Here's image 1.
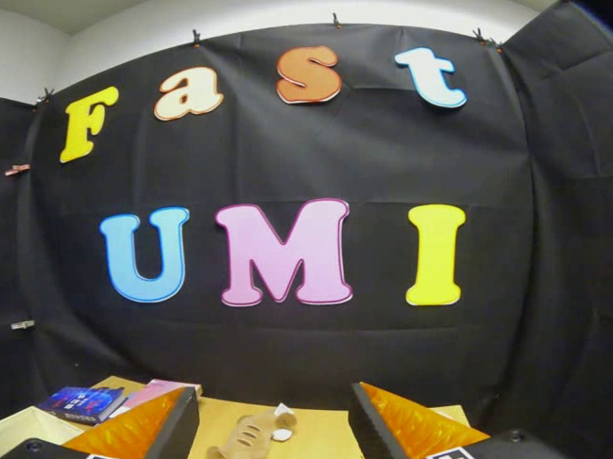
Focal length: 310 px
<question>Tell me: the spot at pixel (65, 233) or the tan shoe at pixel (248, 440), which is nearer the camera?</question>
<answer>The spot at pixel (65, 233) and the tan shoe at pixel (248, 440) differ in depth, and the closer of them is the tan shoe at pixel (248, 440).</answer>
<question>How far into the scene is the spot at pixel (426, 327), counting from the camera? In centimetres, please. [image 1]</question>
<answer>The distance from the camera to the spot at pixel (426, 327) is 77.6 centimeters.</answer>
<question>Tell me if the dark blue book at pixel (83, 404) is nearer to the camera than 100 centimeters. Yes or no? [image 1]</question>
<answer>yes</answer>
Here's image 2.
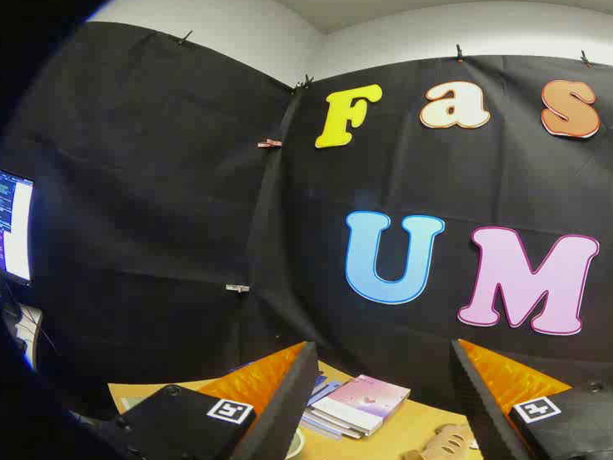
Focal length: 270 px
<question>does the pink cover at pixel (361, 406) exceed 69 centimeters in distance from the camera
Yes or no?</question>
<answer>no</answer>
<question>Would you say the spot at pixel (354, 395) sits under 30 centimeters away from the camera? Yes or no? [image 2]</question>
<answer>no</answer>
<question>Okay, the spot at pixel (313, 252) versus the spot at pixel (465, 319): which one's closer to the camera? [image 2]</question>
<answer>Between the spot at pixel (313, 252) and the spot at pixel (465, 319), the one more in the foreground is the spot at pixel (465, 319).</answer>
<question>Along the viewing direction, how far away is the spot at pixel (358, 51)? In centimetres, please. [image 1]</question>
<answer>The distance between the camera and the spot at pixel (358, 51) comes out to 83.1 centimeters.</answer>
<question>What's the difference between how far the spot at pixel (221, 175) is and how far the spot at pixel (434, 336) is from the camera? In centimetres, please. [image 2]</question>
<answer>Measured from the camera, the spot at pixel (221, 175) sits behind the spot at pixel (434, 336) by 53.9 centimeters.</answer>
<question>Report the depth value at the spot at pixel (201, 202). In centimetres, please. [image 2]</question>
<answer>The spot at pixel (201, 202) sits 113.6 centimeters from the camera.</answer>
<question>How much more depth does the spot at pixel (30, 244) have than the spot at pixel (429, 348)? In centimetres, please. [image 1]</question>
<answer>The difference in camera distance, the spot at pixel (30, 244) minus the spot at pixel (429, 348), is 13.3 centimeters.</answer>
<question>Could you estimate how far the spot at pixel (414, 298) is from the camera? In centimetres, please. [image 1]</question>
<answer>Measured from the camera, the spot at pixel (414, 298) is 78.6 centimeters away.</answer>
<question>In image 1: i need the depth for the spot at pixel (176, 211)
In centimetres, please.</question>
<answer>From where the picture was taken, the spot at pixel (176, 211) is about 85.5 centimeters away.</answer>
